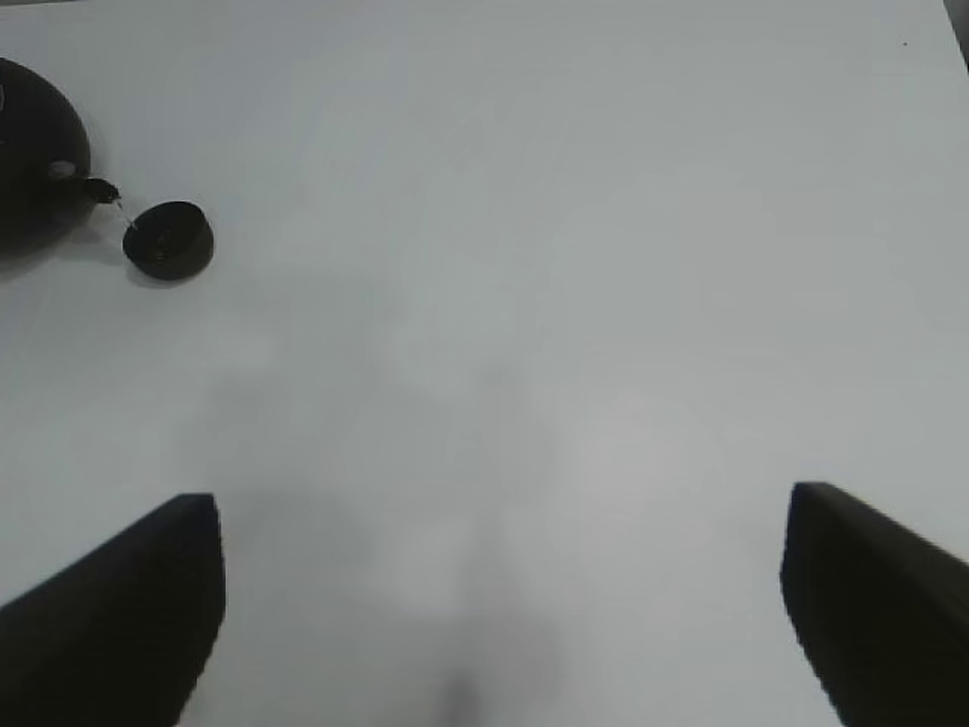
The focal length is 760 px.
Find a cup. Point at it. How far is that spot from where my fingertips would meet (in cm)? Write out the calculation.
Where the fingertips would meet: at (486, 534), depth ≈ 12.0 cm
Cup: at (168, 240), depth ≈ 42.4 cm
Forward = object depth − fingertip depth = 42.4 − 12.0 = 30.4 cm
Right of the fingertips ≈ -17.6 cm
Down from the fingertips ≈ -8.6 cm
Total distance = √(forward² + right² + down²) = √(30.4² + (-17.6)² + (-8.6)²) = 36.2 cm
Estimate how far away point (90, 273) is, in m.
0.443
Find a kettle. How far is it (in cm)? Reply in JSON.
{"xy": [38, 152], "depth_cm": 41.1}
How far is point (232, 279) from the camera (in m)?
0.434
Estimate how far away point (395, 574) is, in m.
0.337
